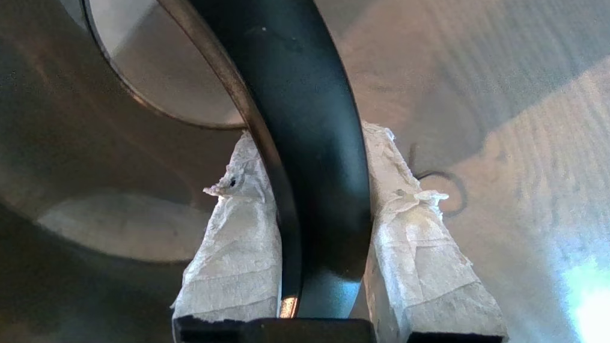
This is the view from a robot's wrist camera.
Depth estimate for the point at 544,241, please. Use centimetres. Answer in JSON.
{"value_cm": 52.9}

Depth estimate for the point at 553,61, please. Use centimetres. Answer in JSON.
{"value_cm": 43.1}

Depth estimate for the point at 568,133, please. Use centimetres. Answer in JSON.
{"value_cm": 45.7}

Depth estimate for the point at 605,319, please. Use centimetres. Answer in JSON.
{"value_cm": 58.2}

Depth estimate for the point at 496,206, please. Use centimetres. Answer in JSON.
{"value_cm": 50.8}

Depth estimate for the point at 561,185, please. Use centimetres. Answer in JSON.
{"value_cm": 48.6}

